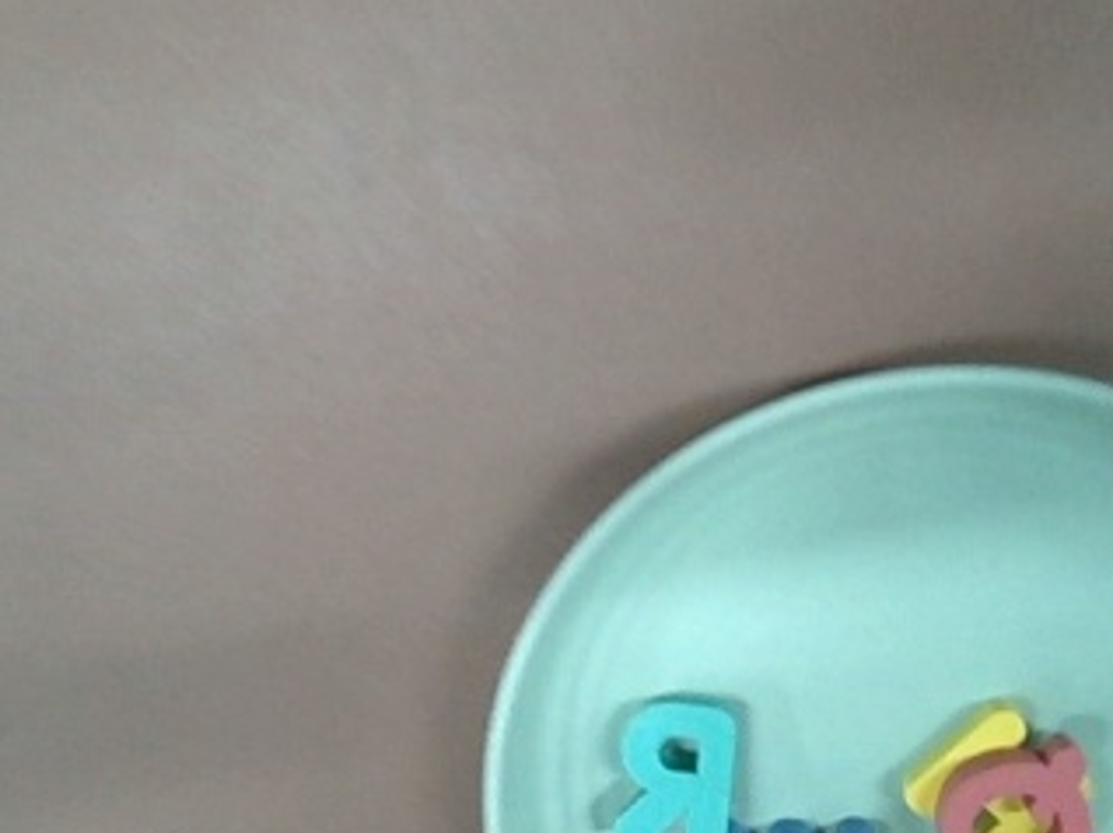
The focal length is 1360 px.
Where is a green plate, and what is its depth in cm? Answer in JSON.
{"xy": [883, 554], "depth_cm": 30.0}
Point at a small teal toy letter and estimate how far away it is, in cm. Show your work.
Position in the image: (680, 740)
Opposite edges: (673, 825), (684, 699)
Apparent span = sqrt((684 - 673)**2 + (825 - 699)**2) = 126 px
Real span ~ 3.1 cm
Depth = focal length * real span / apparent span = 1360 * 3.1 / 126 = 33.5 cm
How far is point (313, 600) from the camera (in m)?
0.326
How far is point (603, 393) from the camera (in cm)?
30.6
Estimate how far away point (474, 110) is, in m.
0.295
